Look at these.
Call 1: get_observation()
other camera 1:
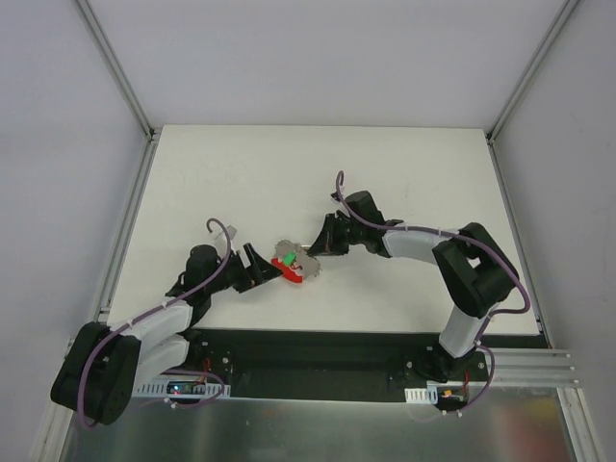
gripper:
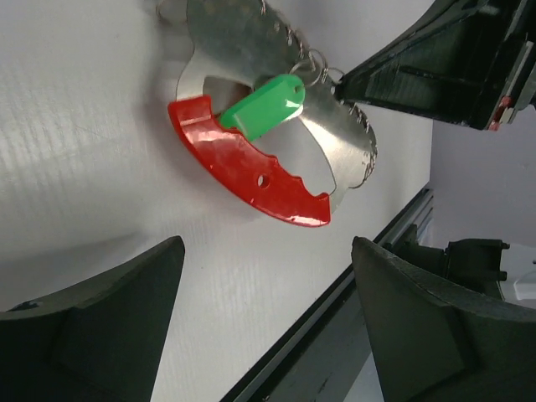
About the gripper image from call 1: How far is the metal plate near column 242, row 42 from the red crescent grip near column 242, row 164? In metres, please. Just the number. 0.056
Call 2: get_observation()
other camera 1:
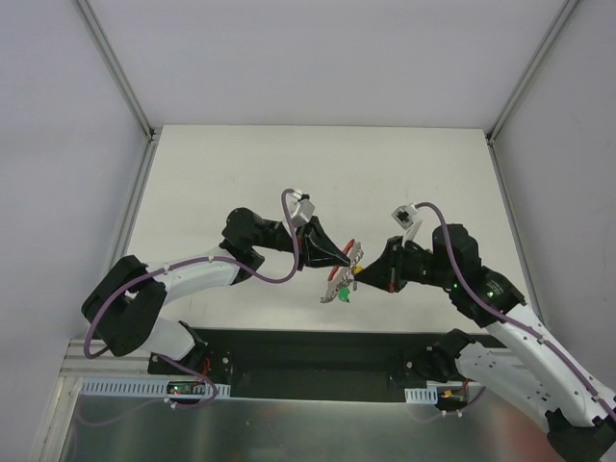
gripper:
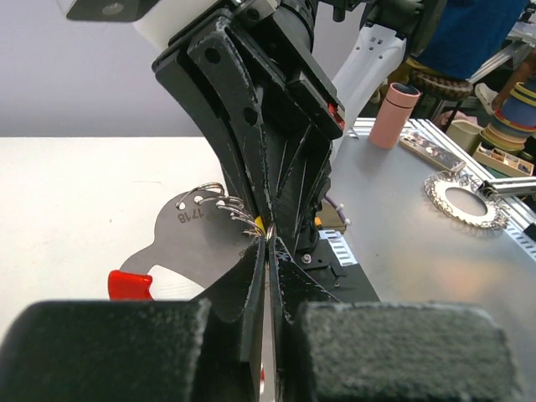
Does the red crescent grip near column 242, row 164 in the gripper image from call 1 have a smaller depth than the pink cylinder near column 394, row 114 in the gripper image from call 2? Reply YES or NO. YES
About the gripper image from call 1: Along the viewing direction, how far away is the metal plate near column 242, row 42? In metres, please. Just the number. 0.149
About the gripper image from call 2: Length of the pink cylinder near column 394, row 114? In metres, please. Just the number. 0.142
